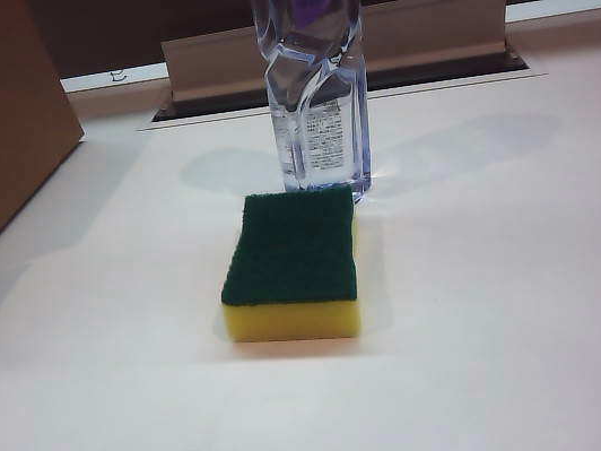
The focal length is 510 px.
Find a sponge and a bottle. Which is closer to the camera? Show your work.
Sponge: pixel (289, 288), depth ≈ 26.0 cm
Bottle: pixel (310, 38), depth ≈ 28.6 cm
Depths: 26.0 < 28.6
Answer: sponge
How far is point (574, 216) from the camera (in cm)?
30.1
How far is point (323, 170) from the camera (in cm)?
34.0
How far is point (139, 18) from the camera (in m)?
0.608
